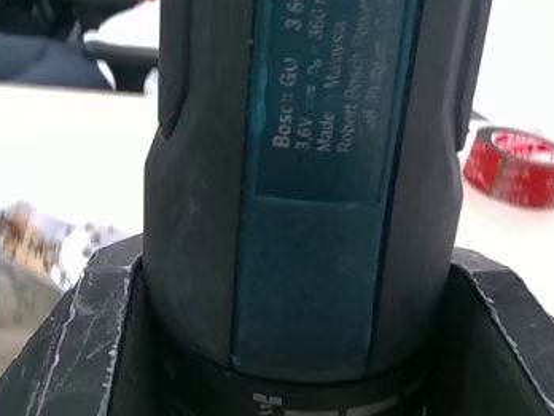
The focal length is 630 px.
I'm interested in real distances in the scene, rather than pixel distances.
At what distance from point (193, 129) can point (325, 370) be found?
2.9cm

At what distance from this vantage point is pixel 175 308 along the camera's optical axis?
71 mm

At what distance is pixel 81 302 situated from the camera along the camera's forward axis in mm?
69

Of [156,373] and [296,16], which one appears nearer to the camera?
[296,16]

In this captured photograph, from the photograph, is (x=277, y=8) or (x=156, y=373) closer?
(x=277, y=8)

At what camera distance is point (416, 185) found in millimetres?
64

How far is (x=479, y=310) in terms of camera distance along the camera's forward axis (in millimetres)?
71

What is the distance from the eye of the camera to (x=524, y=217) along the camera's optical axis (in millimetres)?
641

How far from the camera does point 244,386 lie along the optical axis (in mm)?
70

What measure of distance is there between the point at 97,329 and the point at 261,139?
0.03 meters

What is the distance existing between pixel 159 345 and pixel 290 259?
0.073 feet

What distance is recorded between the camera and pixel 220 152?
0.204 ft

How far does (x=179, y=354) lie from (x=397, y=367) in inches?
0.99

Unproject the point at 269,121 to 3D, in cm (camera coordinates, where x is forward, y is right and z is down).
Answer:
(6.0, -0.1, -0.8)

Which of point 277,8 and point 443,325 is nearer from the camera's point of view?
point 277,8

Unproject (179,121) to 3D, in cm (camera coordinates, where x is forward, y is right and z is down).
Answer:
(6.4, -1.0, -0.9)

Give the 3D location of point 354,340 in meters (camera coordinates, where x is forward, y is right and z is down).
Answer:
(0.068, 0.008, 0.014)

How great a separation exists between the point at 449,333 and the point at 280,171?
0.03 m

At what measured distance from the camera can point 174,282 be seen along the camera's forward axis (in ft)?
0.23

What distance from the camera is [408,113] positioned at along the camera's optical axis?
6.1cm
